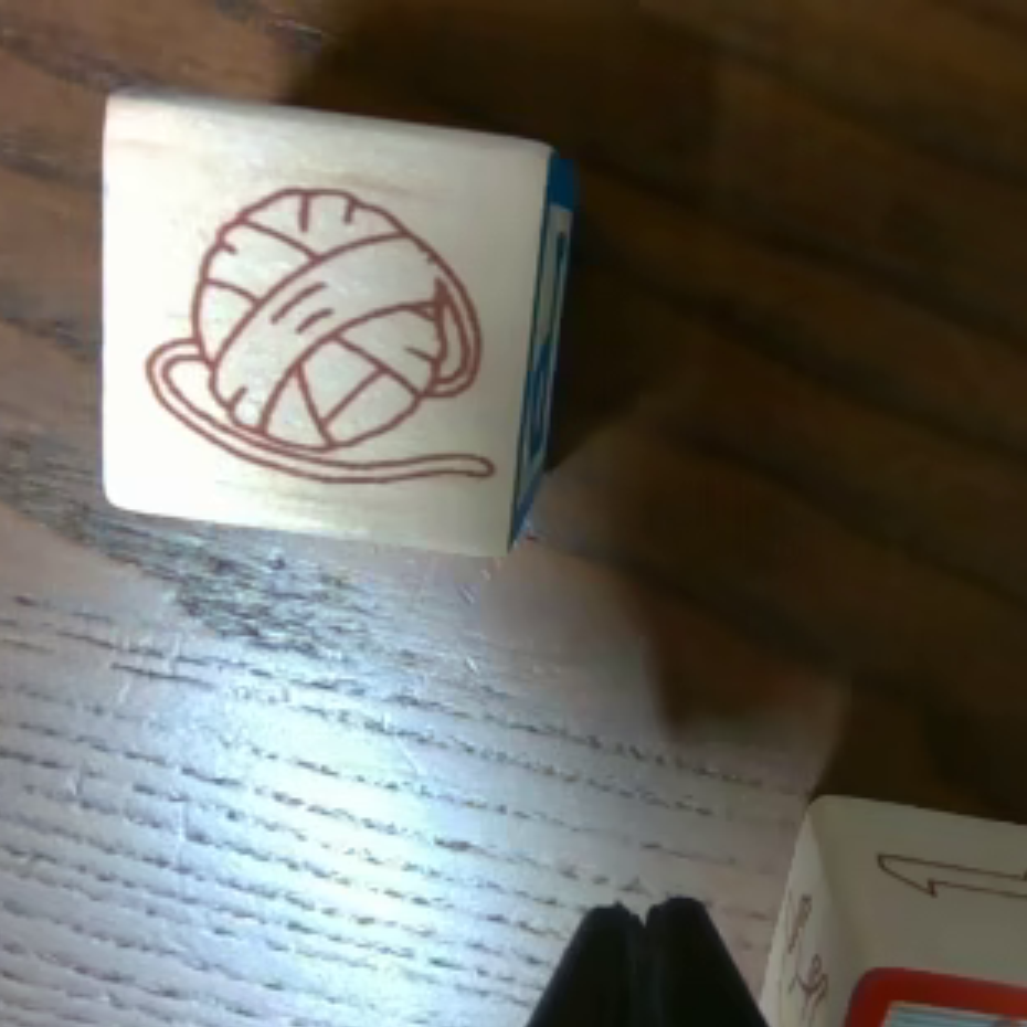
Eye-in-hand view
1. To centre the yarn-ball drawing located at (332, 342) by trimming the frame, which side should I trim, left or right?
right
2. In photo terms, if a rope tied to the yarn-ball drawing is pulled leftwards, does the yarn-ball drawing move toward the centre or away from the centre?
away from the centre
